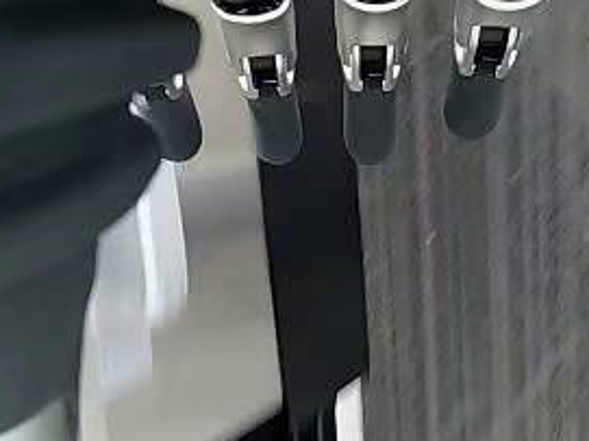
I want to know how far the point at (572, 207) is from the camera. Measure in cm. 63.9
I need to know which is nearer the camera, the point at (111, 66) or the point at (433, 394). point at (111, 66)
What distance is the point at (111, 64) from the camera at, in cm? 6.2
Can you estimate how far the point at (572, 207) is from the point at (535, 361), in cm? 17.0
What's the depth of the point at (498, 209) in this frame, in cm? 68.6
